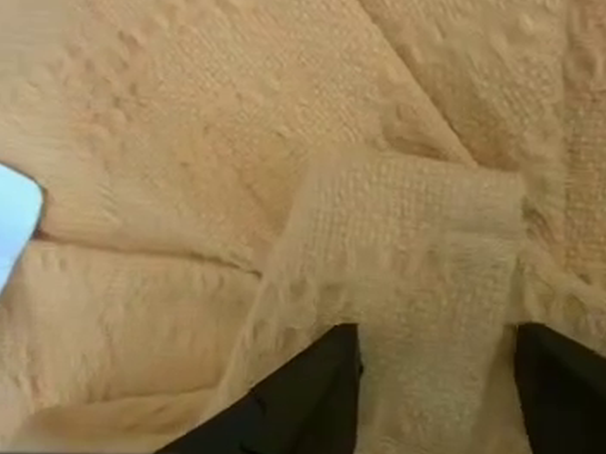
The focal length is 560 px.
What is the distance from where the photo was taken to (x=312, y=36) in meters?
0.12

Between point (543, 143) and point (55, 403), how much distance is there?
0.458 feet

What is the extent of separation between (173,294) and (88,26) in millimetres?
66

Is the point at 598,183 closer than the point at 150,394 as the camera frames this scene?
Yes

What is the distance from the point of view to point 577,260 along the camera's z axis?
0.11 m

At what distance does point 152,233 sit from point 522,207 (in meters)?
0.09

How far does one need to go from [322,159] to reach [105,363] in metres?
0.08

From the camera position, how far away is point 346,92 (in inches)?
4.79

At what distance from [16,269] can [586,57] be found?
0.476 ft

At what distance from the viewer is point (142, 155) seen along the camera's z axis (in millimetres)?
141

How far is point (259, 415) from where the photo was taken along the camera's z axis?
6.8 centimetres

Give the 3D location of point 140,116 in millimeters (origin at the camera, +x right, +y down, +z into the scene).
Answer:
(-38, -26, 139)

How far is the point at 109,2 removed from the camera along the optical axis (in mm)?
137

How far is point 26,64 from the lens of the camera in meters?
0.14

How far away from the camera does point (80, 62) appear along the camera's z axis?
0.460 feet

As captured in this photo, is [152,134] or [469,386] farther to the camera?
[152,134]

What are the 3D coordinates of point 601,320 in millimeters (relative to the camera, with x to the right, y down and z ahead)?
(55, 17, 97)

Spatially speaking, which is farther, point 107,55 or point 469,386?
point 107,55

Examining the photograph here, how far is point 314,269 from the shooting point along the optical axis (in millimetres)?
109

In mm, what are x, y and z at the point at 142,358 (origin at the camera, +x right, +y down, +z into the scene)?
(-41, 34, 146)

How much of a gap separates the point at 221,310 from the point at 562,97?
3.59 inches
